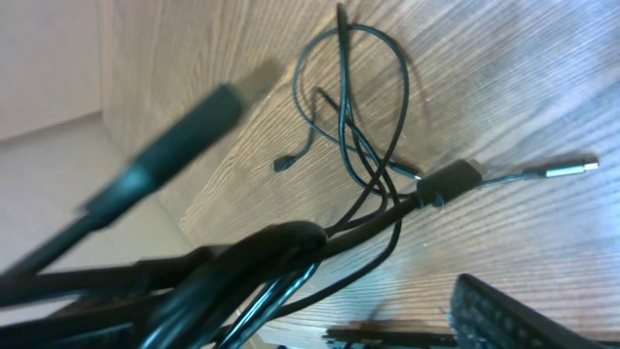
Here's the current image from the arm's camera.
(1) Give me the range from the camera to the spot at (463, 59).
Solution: About 0.231 m.
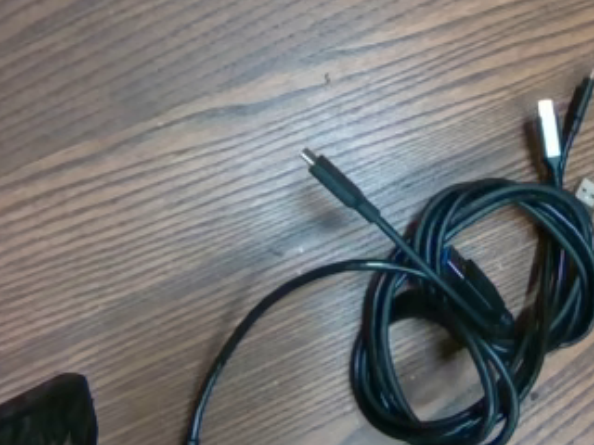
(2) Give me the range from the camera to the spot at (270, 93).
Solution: About 0.295 m.
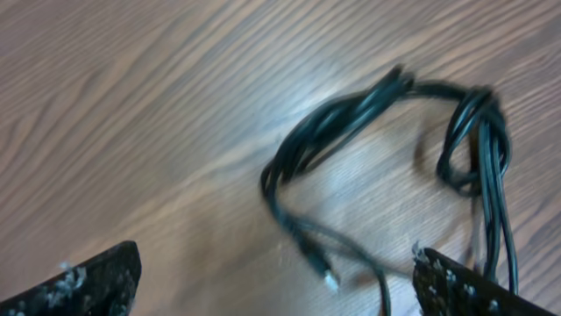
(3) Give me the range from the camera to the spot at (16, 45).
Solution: About 0.241 m.
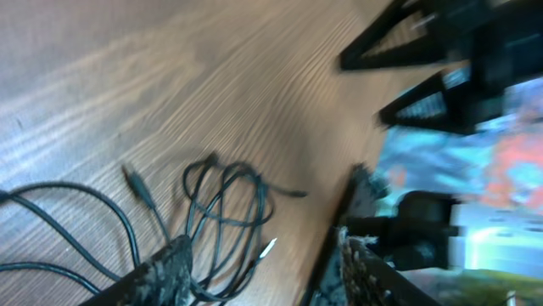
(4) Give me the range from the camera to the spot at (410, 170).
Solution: About 0.992 m.
